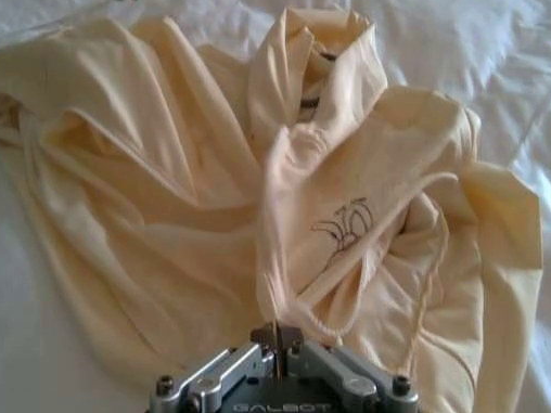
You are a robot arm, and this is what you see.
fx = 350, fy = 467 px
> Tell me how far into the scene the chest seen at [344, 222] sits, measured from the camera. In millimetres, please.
316 millimetres.
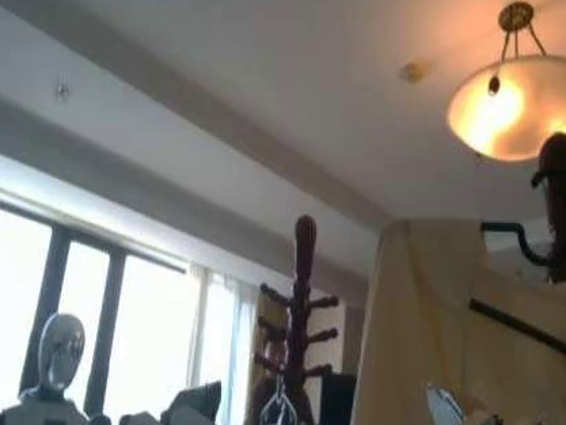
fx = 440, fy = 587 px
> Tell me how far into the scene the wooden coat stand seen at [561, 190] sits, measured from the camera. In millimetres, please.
989 millimetres.
